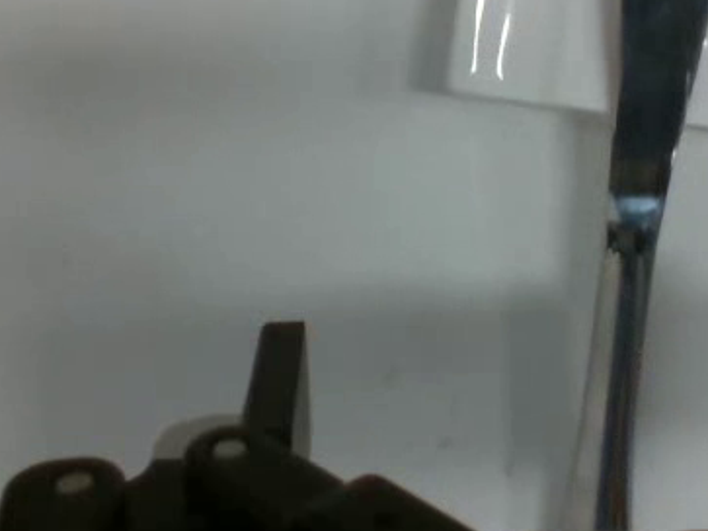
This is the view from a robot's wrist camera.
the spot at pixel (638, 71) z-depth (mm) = 228
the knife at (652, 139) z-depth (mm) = 232
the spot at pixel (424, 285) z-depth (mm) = 257
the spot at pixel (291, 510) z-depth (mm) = 123
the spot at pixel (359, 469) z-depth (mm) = 267
